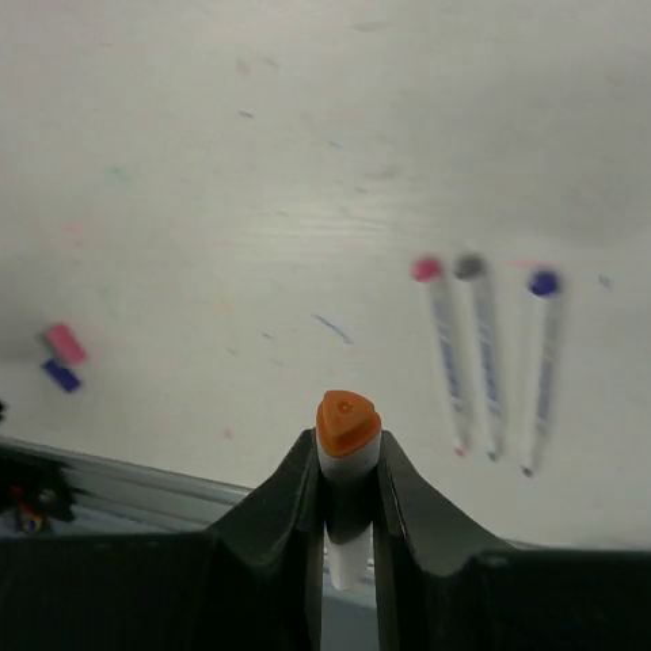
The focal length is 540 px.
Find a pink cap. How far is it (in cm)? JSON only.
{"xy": [426, 270], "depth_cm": 26.1}
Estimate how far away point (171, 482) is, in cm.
43.5
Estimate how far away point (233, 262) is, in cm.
31.1
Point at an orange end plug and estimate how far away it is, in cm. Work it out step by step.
Pixel: (347, 419)
Opposite edges: (316, 423), (380, 423)
Size in pixels = 380 − 316 = 64 px
Real size ≈ 1.3 cm
Depth = focal length × real size / size in pixels = 540 × 1.3 / 64 = 11.0 cm
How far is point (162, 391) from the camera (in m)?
0.392
